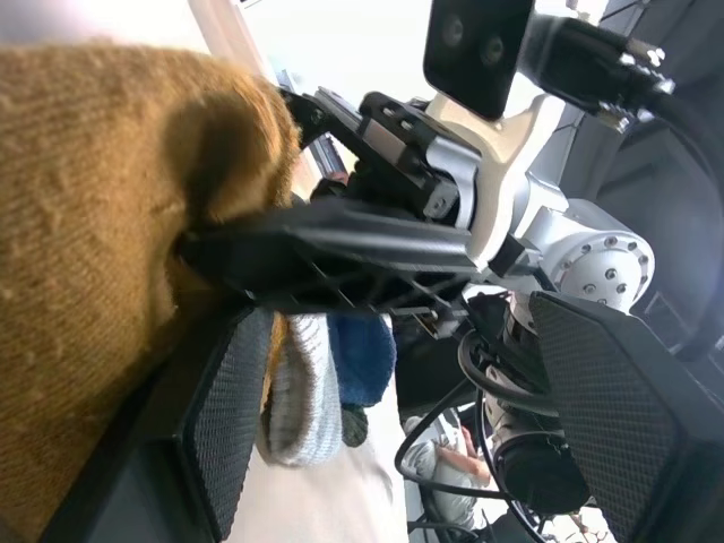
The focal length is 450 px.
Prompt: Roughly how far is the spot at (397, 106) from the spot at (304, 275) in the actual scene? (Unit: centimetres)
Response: 7.8

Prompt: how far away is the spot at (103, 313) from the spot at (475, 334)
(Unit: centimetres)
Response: 24.1

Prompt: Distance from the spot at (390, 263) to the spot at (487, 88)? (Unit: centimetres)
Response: 7.2

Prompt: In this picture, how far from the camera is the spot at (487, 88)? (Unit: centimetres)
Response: 12.8

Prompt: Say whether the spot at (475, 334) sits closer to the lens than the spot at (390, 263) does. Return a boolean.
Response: false

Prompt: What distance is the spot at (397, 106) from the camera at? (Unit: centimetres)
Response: 13.7

